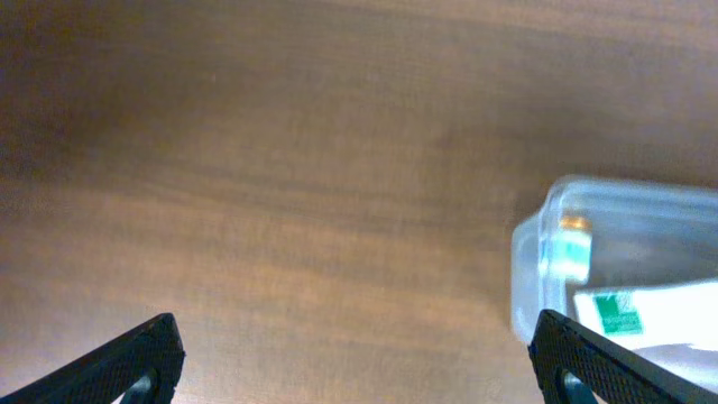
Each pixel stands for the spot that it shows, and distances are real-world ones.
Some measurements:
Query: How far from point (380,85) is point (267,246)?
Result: roughly 8.5 inches
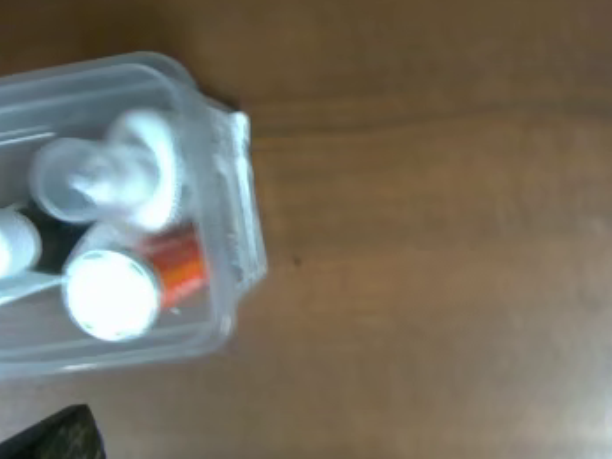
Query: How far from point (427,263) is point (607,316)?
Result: roughly 4.2 inches
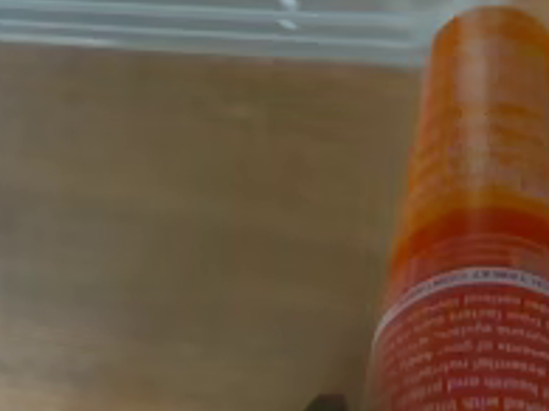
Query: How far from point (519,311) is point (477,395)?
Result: roughly 0.5 inches
